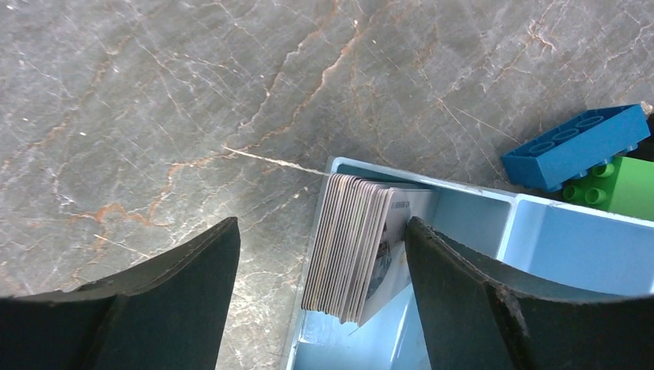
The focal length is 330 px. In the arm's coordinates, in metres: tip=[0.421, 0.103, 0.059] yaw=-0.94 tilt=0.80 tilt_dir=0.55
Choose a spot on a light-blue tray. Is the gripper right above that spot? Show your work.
Light-blue tray: pixel (557, 231)
Going straight down, the gripper lands at: (321, 223)
Offset right in the picture: about 0.154 m
Offset up in the picture: about -0.018 m
Picture right, in the arm's axes = (cos(yaw), sin(yaw)) = (cos(-0.94), sin(-0.94)) = (0.590, -0.808)
Picture up, in the arm's axes = (-sin(yaw), cos(yaw)) = (0.808, 0.590)
Move = offset right * picture right + offset up * picture up = 0.154 * (0.590, -0.808) + (-0.018) * (0.808, 0.590) = (0.076, -0.135) m
New position = tip + move = (0.421, 0.103) + (0.076, -0.135) = (0.497, -0.032) m
Length of the move = sqrt(0.076^2 + (-0.135)^2) = 0.155 m
Lined up (within 0.02 m)? 0.155 >= 0.02, so no
